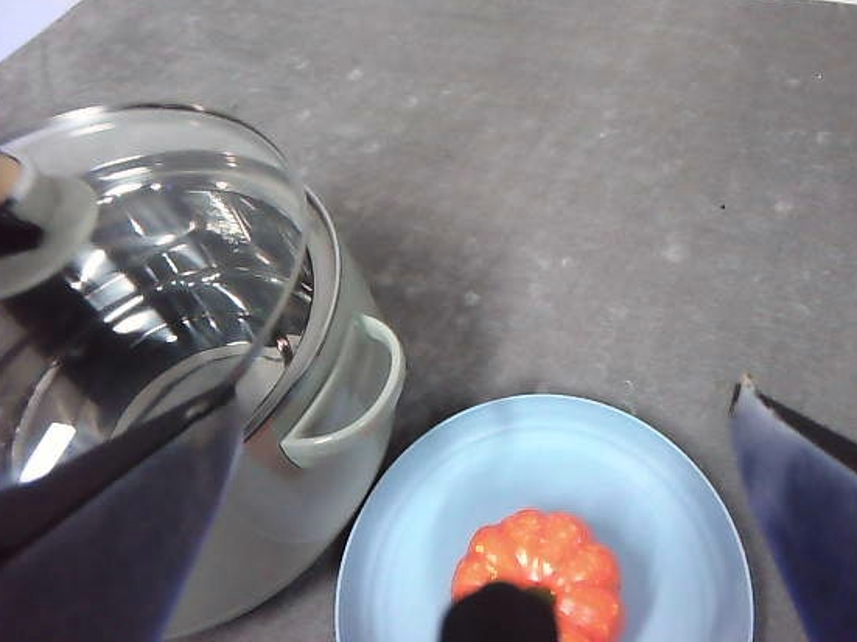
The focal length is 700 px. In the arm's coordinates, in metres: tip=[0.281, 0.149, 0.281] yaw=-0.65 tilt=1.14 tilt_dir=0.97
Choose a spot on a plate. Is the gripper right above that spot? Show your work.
Plate: pixel (430, 518)
Going straight down, the gripper lands: below the picture
Offset right in the picture ~ -0.055 m
Offset up in the picture ~ 0.094 m
Picture right, in the arm's axes = (cos(yaw), sin(yaw)) = (cos(-0.65), sin(-0.65)) = (0.796, -0.605)
Picture up, in the arm's axes = (-sin(yaw), cos(yaw)) = (0.605, 0.796)
Move = offset right * picture right + offset up * picture up = -0.055 * (0.796, -0.605) + 0.094 * (0.605, 0.796) = (0.013, 0.108) m
New position = tip + move = (0.281, 0.149) + (0.013, 0.108) = (0.294, 0.257) m
Distance to move = sqrt(0.013**2 + 0.108**2) = 0.109 m
Lined up (within 0.02 m)? 0.109 >= 0.02, so no
